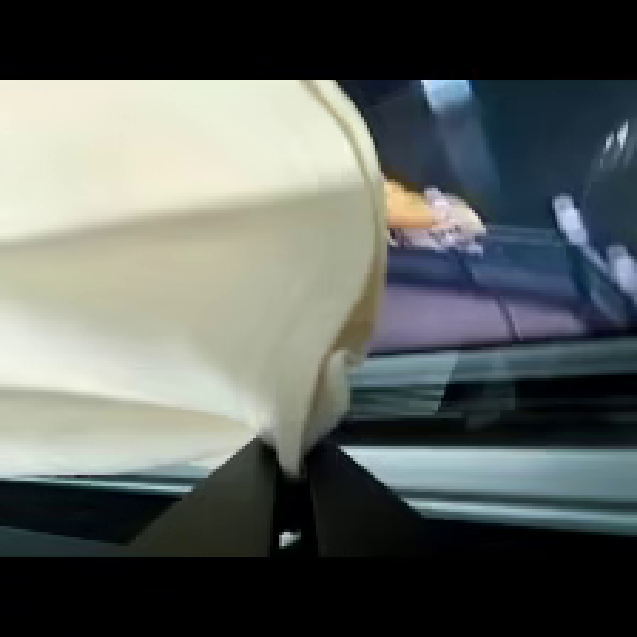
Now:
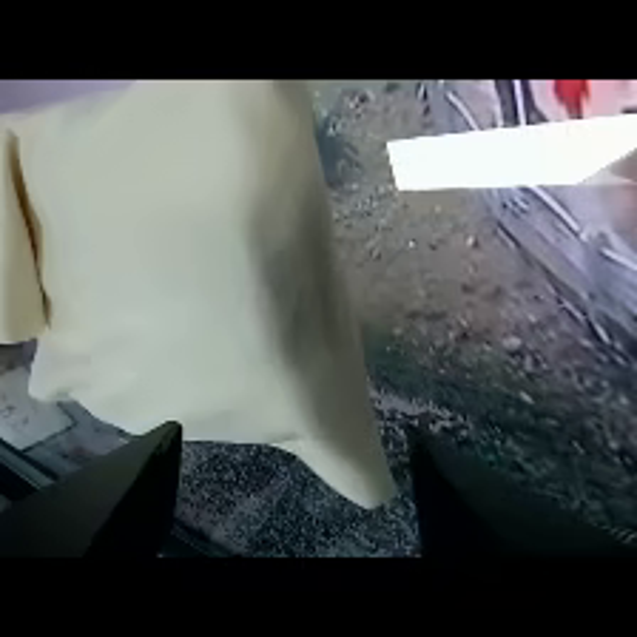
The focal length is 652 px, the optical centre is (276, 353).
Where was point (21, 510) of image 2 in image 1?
on the gripper
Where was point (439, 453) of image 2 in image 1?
on the gripper
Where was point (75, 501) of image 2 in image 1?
on the gripper
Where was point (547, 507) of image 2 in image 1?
on the gripper
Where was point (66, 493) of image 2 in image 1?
on the gripper
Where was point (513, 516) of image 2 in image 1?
on the gripper
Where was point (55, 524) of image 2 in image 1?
on the gripper
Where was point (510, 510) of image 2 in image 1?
on the gripper
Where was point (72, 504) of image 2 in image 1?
on the gripper
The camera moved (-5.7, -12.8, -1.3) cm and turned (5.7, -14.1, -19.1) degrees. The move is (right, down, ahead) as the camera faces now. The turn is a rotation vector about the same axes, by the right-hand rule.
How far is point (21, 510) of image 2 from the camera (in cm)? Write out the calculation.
Match in image 1: it moves with the camera, so can't triangulate
Depth by eye ≈ 11.2 cm
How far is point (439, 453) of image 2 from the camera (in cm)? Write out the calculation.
Match in image 1: it moves with the camera, so can't triangulate
Depth by eye ≈ 14.4 cm
